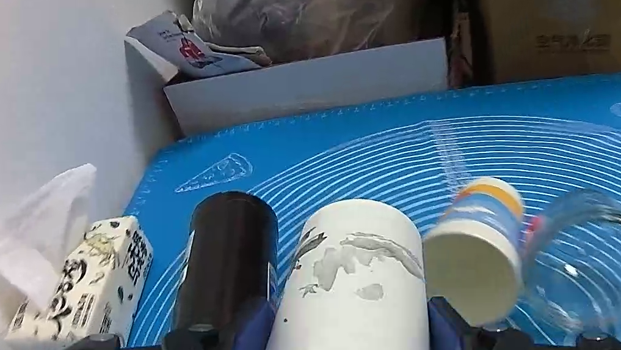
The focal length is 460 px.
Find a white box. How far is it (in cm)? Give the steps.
Position in the image: (414, 68)
Edge pixels: (303, 60), (311, 111)
Size in pixels = sqrt((311 - 303)^2 + (111 - 60)^2) = 52 px
Physical size: about 6.3 cm
Depth = focal length * physical size / size in pixels = 460 * 6.3 / 52 = 55.7 cm
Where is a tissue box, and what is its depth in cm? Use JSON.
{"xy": [102, 278], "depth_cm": 29.8}
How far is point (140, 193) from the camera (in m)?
0.485
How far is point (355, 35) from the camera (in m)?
0.528
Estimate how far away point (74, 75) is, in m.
0.406
